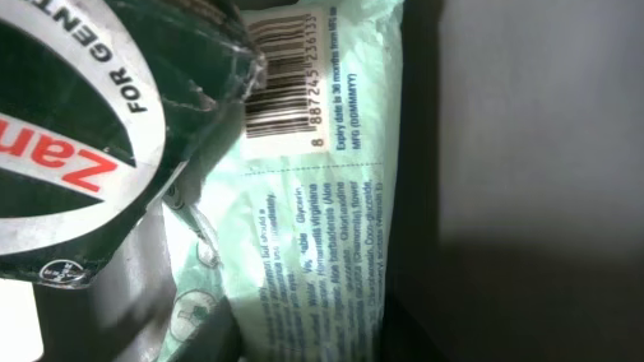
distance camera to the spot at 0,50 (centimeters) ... 4.5
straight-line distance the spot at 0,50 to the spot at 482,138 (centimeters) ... 8.1
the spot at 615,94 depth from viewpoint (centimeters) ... 7.8
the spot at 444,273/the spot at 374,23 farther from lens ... spot at 444,273
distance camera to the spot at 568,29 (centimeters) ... 7.8
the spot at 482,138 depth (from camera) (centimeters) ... 8.5
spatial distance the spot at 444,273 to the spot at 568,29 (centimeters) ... 5.4
